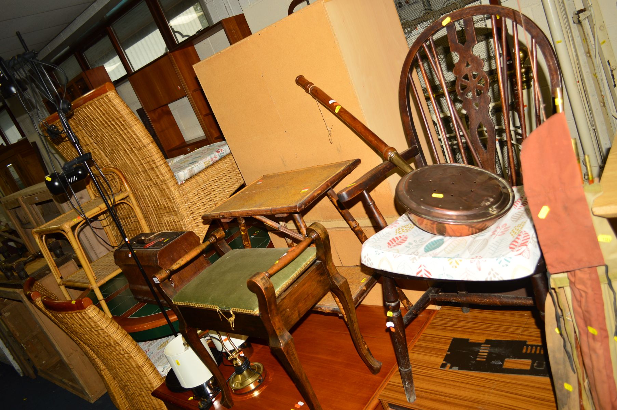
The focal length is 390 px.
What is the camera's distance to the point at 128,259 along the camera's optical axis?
2.13 m

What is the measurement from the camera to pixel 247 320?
1245mm

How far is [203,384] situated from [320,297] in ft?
2.71

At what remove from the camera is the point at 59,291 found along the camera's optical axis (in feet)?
10.0

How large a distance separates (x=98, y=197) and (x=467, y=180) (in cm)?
237

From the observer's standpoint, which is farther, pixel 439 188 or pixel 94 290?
pixel 94 290

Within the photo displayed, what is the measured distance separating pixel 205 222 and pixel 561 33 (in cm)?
186

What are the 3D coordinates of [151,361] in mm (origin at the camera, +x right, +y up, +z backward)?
(-867, -862, -2156)

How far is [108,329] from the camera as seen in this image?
182 cm

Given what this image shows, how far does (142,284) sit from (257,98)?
125 cm

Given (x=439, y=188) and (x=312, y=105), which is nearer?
(x=439, y=188)

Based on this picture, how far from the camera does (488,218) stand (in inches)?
39.6

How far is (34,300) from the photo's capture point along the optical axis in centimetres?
194

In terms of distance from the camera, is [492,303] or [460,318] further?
[460,318]

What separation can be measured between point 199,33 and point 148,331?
2.72m

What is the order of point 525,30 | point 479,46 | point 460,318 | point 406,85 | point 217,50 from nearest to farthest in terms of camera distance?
point 525,30
point 406,85
point 460,318
point 479,46
point 217,50

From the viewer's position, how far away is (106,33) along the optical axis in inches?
191

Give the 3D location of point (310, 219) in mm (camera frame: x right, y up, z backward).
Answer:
(9, -73, -2025)

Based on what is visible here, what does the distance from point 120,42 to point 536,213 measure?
5258 millimetres

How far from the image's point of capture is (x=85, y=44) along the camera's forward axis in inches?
209

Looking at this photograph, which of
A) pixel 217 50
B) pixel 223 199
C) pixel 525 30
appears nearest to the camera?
pixel 525 30

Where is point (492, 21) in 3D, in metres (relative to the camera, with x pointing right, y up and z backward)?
(0.55, 0.55, -1.17)

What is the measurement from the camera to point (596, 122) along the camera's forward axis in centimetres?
161
